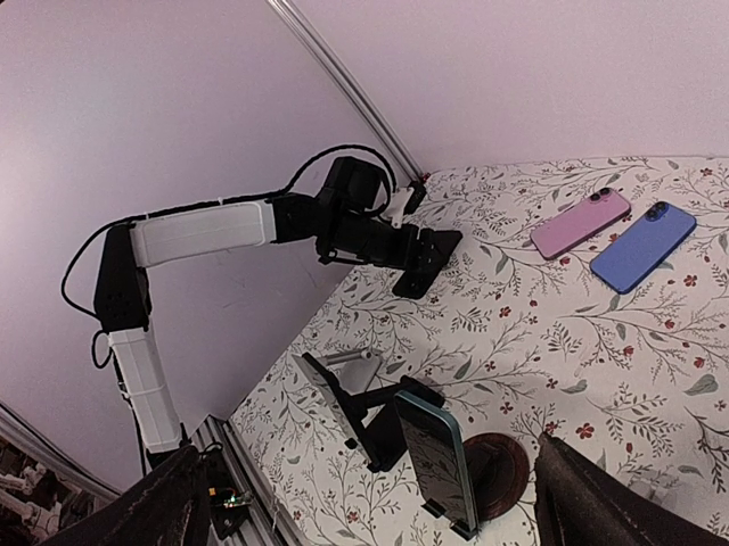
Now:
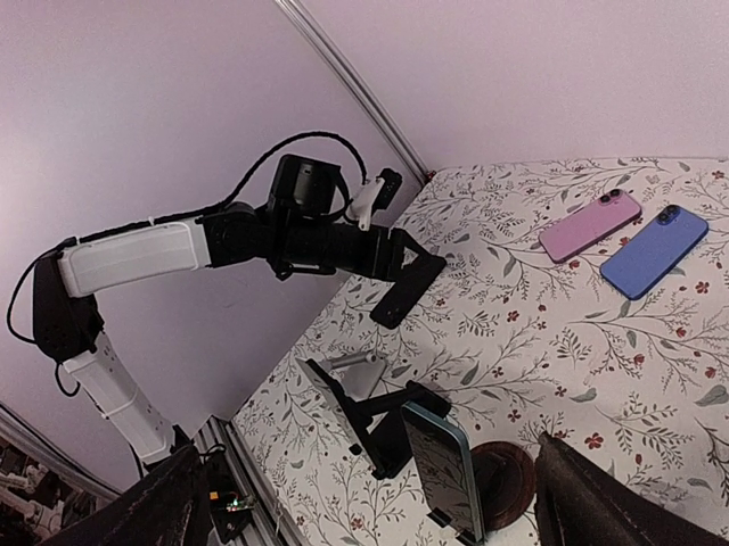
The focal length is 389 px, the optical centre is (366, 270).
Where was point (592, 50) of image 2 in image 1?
[581, 52]
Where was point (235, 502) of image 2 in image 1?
[232, 498]
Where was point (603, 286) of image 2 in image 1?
[593, 281]
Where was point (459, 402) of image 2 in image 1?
[452, 395]
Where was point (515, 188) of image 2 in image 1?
[507, 188]
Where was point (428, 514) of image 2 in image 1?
[423, 505]
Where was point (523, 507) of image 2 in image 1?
[516, 497]
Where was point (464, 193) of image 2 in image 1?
[457, 194]
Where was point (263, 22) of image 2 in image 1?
[260, 26]
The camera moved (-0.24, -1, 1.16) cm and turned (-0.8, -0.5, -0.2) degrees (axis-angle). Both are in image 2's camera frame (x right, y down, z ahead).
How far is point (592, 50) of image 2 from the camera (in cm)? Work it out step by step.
Same point in image 1: (581, 52)
Lens distortion: too large to triangulate
Depth: about 40.9 cm
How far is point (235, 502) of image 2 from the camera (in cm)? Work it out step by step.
Same point in image 1: (232, 498)
Lens distortion: too large to triangulate
Depth: about 49.0 cm
